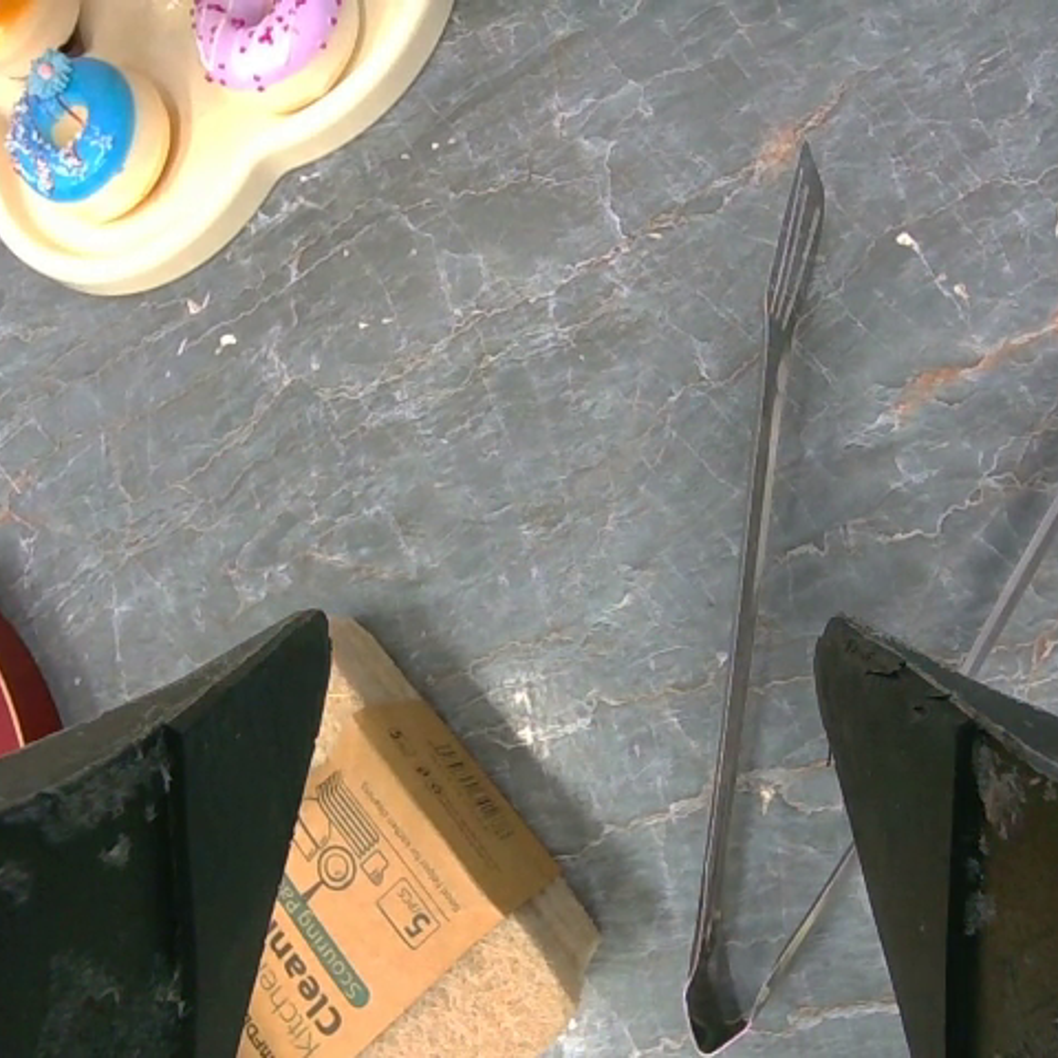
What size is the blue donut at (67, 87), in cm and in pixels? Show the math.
Actual size ≈ 6.1 cm
Opposite edges: (54, 201), (89, 58)
Size in pixels = √((89 - 54)² + (201 - 58)²) = 147 px
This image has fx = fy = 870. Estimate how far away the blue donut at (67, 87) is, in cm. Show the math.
Depth = focal length · actual size / size in pixels = 870 · 6.1 / 147 = 36.1 cm
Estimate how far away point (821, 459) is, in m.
0.28
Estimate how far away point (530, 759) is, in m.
0.30
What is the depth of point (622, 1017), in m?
0.28
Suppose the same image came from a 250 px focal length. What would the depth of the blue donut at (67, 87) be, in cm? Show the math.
Depth = focal length · actual size / size in pixels = 250 · 6.1 / 147 = 10.4 cm
